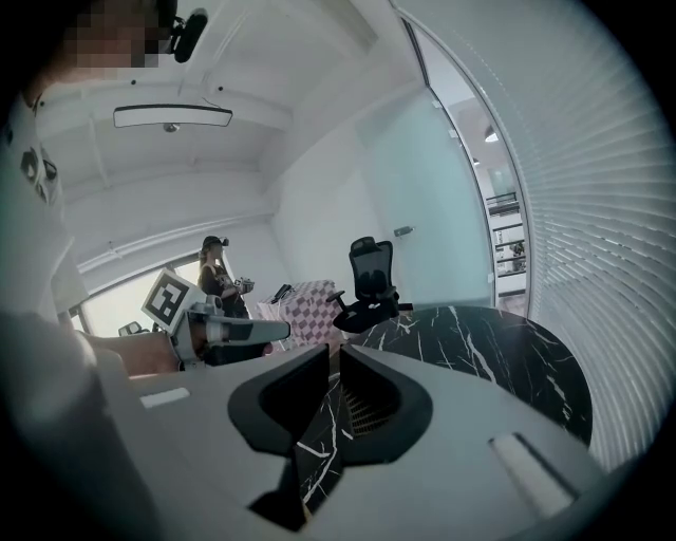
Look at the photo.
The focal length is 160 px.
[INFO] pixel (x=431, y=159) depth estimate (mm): 1228
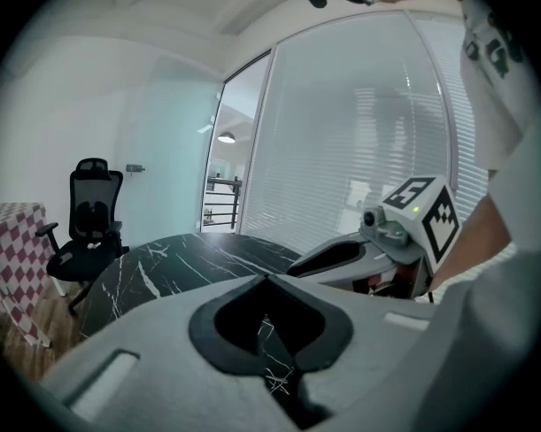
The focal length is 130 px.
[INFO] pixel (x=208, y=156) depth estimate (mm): 1521
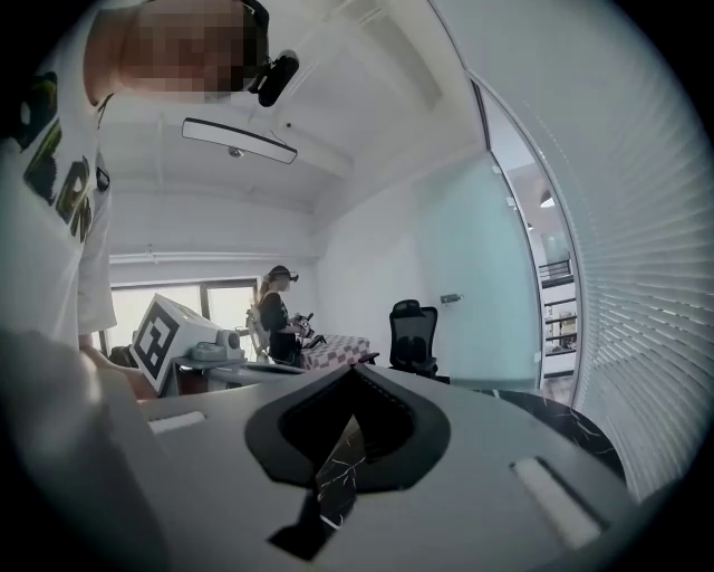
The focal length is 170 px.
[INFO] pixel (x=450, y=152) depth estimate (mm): 1462
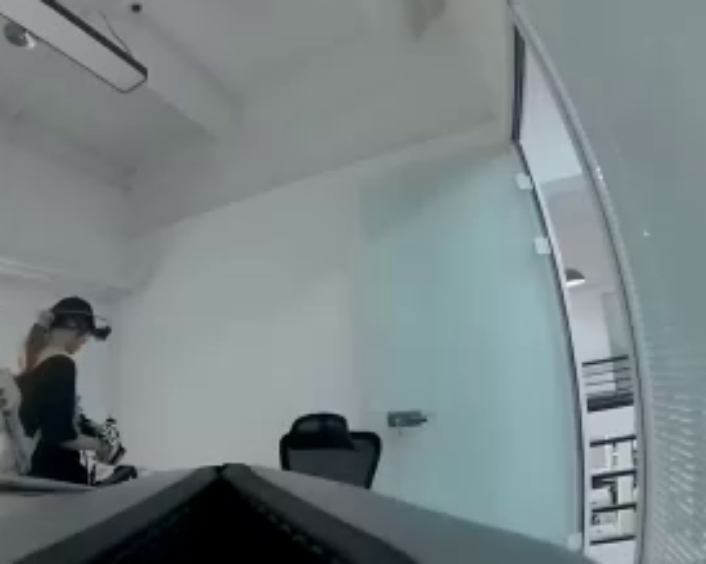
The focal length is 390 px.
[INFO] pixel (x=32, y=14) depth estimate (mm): 1101
